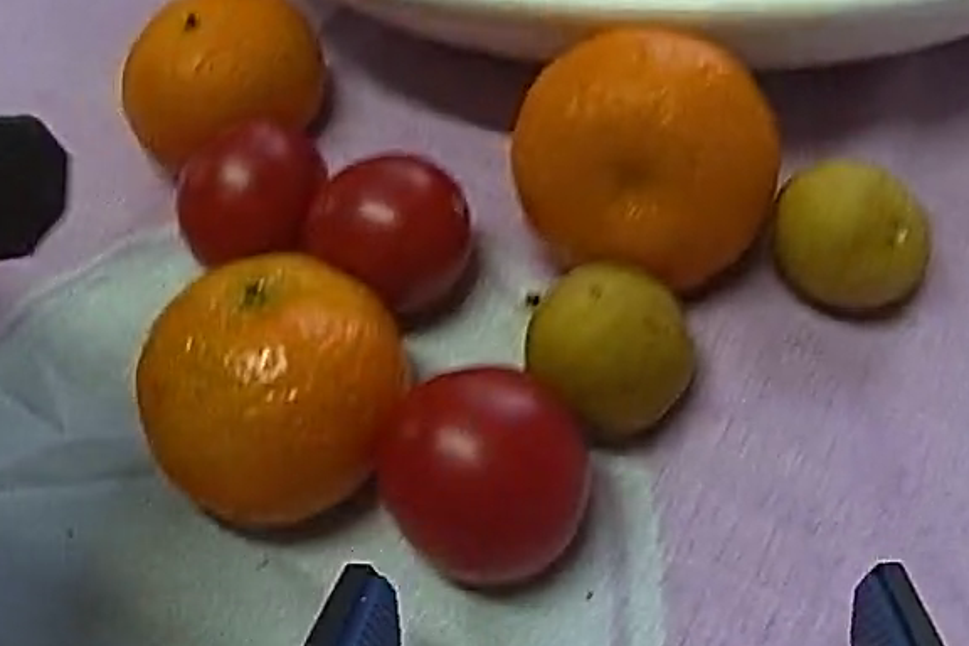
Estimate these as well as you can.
If x-coordinates increased from the right edge toward the left edge, would the red cherry tomato near (x=487, y=473) have a lower x-coordinate than the orange-yellow fruit near (x=271, y=374)?
A: no B: yes
Answer: B
If y coordinates were measured upward from the bottom edge of the photo, which of the orange-yellow fruit near (x=271, y=374) or the red cherry tomato near (x=487, y=473) would have the smaller y?
A: the red cherry tomato B: the orange-yellow fruit
Answer: A
A curtain drawn sideways across the camera's view hides the orange-yellow fruit near (x=271, y=374) sooner than the red cherry tomato near (x=487, y=473). Was it drawn from the right or left?
A: left B: right
Answer: A
